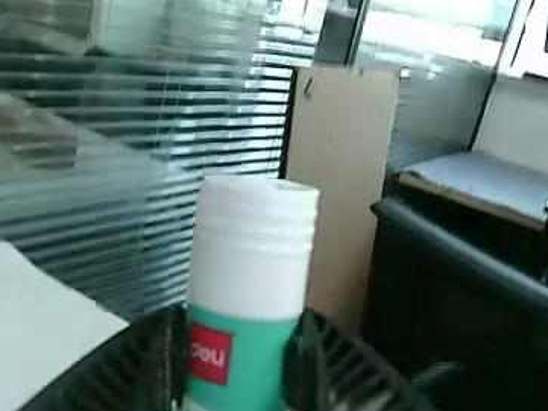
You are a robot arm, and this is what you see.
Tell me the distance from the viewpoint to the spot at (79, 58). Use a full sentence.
By my estimate, the spot at (79, 58) is 2.8 feet from the camera.
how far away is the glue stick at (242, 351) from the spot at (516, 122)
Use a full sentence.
The distance of the spot at (516, 122) from the glue stick at (242, 351) is about 6.1 feet.
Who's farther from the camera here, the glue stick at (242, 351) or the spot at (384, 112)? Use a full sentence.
Of the pair the glue stick at (242, 351) and the spot at (384, 112), the one farther out is the spot at (384, 112).
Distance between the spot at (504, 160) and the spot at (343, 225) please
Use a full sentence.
Measured point to point, the spot at (504, 160) and the spot at (343, 225) are 2.5 feet apart.
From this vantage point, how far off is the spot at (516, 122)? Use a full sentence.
The spot at (516, 122) appears at a camera distance of 6.1 feet.
